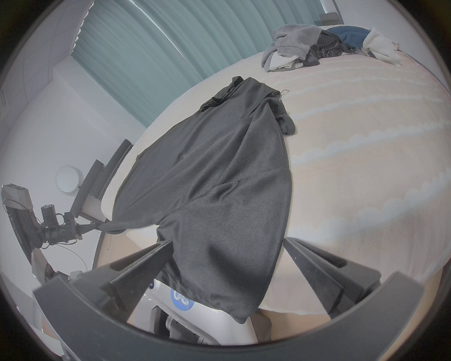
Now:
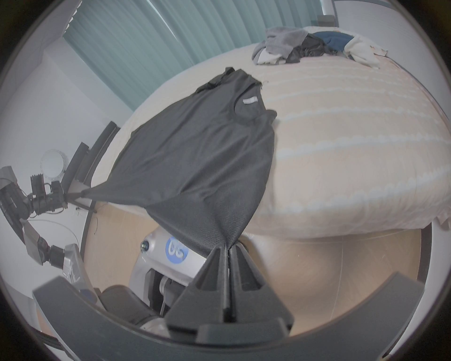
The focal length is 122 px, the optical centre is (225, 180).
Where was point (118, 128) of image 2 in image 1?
[131, 146]
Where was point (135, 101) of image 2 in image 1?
[149, 118]
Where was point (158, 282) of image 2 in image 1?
[164, 319]
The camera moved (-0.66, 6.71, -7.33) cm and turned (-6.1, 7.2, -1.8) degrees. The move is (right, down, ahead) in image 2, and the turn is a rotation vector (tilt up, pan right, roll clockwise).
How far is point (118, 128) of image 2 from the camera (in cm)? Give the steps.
Same point in image 1: (131, 146)
Lens distortion: too large to triangulate
Depth by eye ≈ 176.3 cm
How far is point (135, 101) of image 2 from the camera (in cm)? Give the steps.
Same point in image 1: (149, 118)
Lens distortion: too large to triangulate
Depth by eye ≈ 188.7 cm
